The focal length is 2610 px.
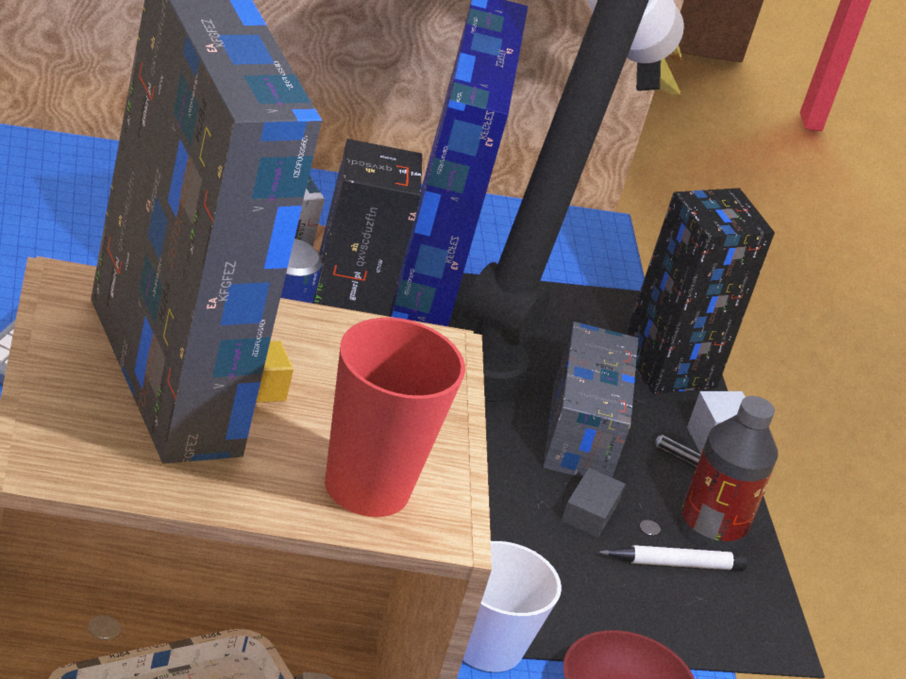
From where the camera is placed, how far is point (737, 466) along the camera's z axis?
225.9 centimetres

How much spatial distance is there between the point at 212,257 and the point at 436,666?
1.159ft

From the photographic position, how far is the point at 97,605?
2076 millimetres

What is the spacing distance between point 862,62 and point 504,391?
2.556 meters

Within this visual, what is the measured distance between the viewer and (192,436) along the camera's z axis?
1.732m

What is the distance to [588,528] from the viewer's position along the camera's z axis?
2298mm

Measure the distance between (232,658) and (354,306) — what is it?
1.325ft

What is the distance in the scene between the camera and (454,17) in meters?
2.664

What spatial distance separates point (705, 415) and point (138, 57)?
856 mm

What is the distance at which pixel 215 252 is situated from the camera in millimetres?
1636

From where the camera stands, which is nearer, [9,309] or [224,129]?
[224,129]

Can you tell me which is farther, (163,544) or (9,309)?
(9,309)

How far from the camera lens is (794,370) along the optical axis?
13.053 feet

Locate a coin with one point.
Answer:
(104, 627)

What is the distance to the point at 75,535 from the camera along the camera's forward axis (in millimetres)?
2046

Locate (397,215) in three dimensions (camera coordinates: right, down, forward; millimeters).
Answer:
(-48, -108, 2276)

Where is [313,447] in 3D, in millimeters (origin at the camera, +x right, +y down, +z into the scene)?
(-95, 74, 1788)

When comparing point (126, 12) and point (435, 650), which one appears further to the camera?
point (126, 12)
